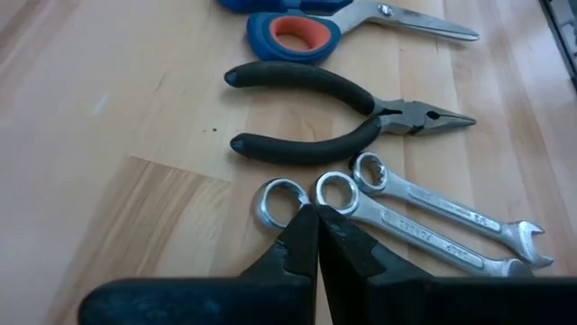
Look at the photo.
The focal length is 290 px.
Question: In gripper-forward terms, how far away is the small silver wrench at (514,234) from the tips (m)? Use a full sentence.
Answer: Moving straight along its axis, the tool tip reaches the level of the small silver wrench at (514,234) after 0.042 m.

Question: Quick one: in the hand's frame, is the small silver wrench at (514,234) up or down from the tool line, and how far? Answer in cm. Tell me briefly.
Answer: Shift 3.6 cm down.

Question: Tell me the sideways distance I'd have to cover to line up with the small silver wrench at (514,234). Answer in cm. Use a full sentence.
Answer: The TCP must translate sideways to align with the small silver wrench at (514,234), by 11.4 cm to the right.

